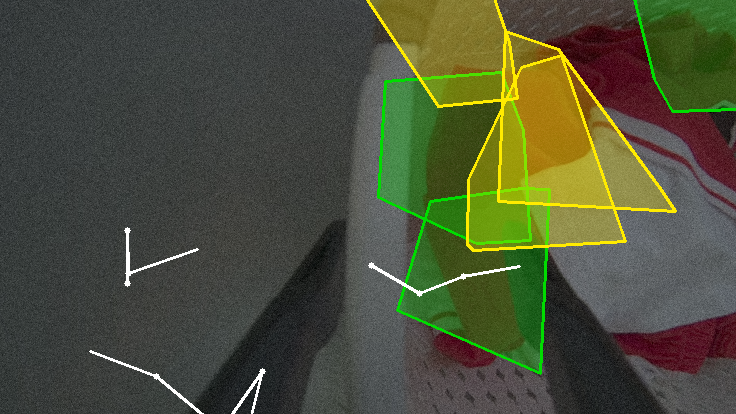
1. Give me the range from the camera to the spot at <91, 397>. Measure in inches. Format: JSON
{"estimate_in": 8.6}
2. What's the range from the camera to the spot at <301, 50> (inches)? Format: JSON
{"estimate_in": 7.9}
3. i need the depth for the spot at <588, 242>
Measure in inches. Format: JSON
{"estimate_in": 5.8}
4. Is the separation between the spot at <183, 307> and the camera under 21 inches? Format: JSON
{"estimate": true}
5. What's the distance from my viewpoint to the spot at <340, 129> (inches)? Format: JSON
{"estimate_in": 8.3}
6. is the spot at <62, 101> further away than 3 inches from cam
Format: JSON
{"estimate": true}
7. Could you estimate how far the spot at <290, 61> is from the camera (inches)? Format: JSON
{"estimate_in": 7.9}
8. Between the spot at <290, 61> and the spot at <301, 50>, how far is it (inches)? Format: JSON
{"estimate_in": 0.3}
